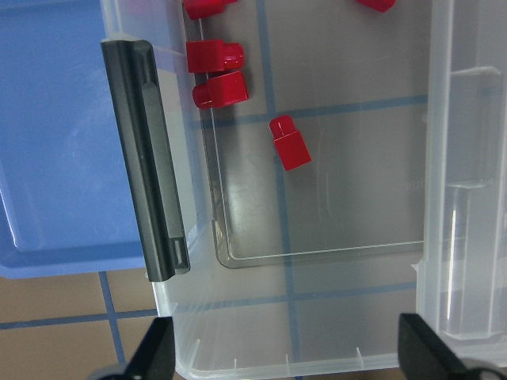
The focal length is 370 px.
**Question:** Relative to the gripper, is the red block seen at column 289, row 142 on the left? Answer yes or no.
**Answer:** No

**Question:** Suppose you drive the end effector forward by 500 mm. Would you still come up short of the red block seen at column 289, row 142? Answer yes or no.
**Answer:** No

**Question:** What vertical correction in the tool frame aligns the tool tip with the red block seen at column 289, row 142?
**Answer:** 83 mm up

